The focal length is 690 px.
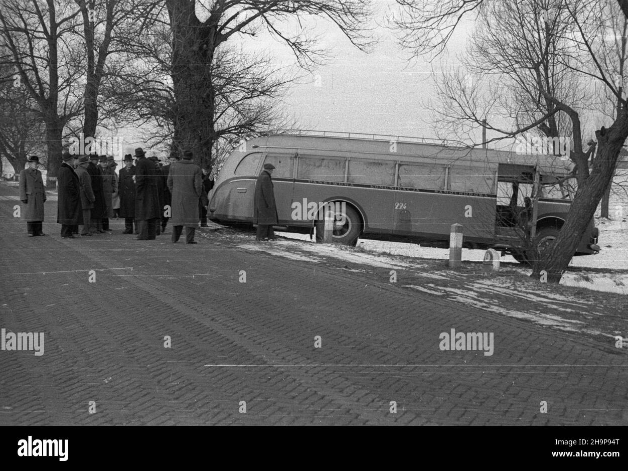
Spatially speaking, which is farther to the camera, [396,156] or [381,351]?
[396,156]

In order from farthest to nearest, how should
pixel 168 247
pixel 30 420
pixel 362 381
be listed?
1. pixel 168 247
2. pixel 362 381
3. pixel 30 420

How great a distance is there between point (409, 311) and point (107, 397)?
4.66 meters

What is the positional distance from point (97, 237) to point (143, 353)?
10.6 meters

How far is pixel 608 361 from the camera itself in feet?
22.1

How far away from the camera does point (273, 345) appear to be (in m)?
6.74

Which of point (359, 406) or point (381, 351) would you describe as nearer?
point (359, 406)

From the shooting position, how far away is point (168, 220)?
21.2 m

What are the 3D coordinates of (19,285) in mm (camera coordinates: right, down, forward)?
(-4195, 714, 9786)

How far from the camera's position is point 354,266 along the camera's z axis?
42.9 ft

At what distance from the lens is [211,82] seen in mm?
21021

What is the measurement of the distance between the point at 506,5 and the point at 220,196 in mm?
9560

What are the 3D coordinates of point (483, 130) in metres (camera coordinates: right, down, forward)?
(3.62, -2.25, 14.62)

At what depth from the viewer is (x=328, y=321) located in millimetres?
8022

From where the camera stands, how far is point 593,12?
12.7 meters

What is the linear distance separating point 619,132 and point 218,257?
7842 millimetres

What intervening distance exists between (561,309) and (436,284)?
7.52 ft

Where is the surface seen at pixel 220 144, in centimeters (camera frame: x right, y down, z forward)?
(-300, -294, 2213)

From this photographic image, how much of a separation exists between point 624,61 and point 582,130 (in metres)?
1.79

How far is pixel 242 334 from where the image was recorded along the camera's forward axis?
23.5 ft

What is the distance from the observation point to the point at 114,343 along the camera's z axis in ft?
21.8

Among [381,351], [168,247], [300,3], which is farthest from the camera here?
[300,3]

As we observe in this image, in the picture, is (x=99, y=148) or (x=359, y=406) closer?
(x=359, y=406)
